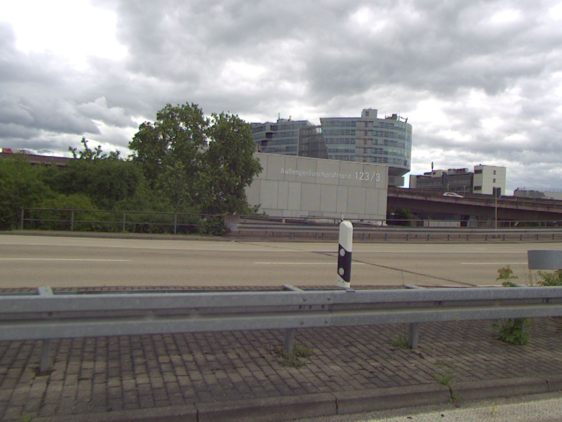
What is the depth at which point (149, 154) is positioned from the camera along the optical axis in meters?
53.0

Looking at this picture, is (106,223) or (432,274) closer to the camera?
(432,274)

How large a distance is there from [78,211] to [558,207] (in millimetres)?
77371

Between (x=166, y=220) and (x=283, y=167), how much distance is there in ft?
181

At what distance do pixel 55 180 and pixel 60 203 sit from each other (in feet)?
11.8

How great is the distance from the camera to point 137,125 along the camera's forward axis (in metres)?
54.8

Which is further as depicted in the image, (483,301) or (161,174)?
(161,174)

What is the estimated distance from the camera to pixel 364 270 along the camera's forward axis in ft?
35.6

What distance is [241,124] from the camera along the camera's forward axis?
5443cm

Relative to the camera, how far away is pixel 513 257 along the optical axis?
1494cm

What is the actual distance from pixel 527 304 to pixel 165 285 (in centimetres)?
456

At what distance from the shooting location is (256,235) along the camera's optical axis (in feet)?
78.7

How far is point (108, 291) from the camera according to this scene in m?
6.42

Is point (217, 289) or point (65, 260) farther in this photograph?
point (65, 260)

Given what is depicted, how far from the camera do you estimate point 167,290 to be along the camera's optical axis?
6.64 meters

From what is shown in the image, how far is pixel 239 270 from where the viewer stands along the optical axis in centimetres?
996

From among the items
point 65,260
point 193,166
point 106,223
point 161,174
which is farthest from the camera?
point 193,166

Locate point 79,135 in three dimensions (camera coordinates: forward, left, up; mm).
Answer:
(29590, 12197, 4364)

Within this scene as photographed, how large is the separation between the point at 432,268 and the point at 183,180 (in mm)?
44775

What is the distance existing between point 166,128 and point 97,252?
48535mm

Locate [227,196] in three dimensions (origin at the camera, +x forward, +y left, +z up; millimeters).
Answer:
(56466, 6233, 1599)

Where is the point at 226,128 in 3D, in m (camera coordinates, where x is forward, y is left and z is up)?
(54.22, 6.07, 8.76)

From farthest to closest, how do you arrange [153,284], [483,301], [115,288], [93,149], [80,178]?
[93,149], [80,178], [153,284], [115,288], [483,301]
